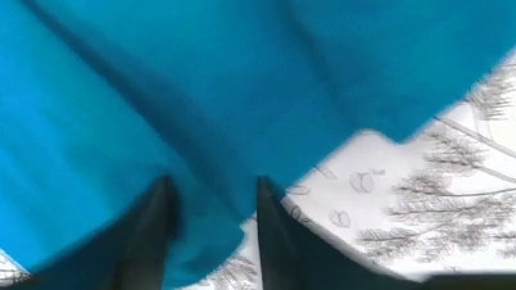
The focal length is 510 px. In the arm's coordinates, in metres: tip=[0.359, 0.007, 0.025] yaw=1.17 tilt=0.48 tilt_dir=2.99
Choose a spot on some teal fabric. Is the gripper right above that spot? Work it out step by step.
Teal fabric: pixel (71, 5)
Where the gripper would land: (216, 169)
Error right in the picture ≈ -0.042 m
Error up in the picture ≈ 0.050 m
Picture right, in the arm's axes = (cos(yaw), sin(yaw)) = (cos(1.17), sin(1.17)) = (0.390, 0.921)
Picture up, in the arm's axes = (-sin(yaw), cos(yaw)) = (-0.921, 0.390)
Move = error right * picture right + error up * picture up = -0.042 * (0.390, 0.921) + 0.050 * (-0.921, 0.390) = (-0.062, -0.019) m
New position = tip + move = (0.359, 0.007) + (-0.062, -0.019) = (0.297, -0.012) m
Length of the move = sqrt((-0.062)^2 + (-0.019)^2) = 0.065 m
Lined up (within 0.02 m)? 0.065 >= 0.02, so no
